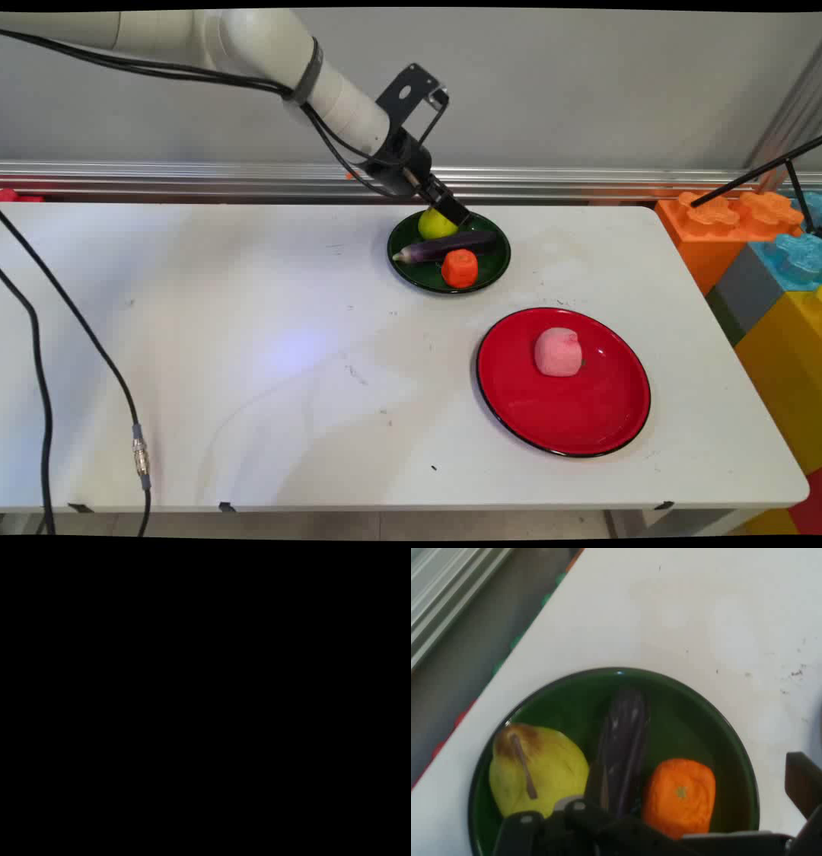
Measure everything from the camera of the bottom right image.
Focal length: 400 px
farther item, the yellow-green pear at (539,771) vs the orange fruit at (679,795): orange fruit
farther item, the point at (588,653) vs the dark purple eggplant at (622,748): point at (588,653)
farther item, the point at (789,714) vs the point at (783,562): point at (783,562)
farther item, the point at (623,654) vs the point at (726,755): point at (623,654)
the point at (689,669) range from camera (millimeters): 396
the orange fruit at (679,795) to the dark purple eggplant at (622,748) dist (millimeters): 59
